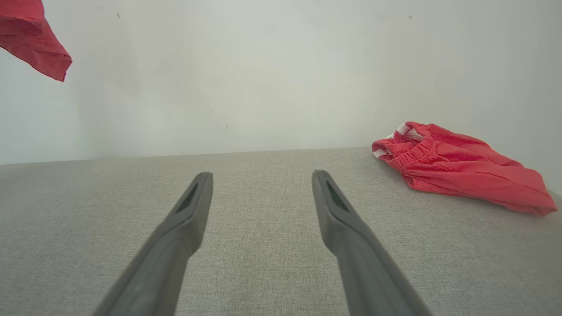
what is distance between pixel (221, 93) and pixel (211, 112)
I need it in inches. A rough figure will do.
~2 inches.
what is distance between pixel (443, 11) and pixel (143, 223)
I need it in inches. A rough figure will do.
~25 inches.
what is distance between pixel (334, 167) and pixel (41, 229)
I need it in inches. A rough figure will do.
~14 inches.
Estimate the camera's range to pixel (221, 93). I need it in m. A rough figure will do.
~0.55 meters.
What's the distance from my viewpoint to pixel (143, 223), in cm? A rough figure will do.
~25 centimeters.
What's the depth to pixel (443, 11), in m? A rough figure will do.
~0.49 meters.
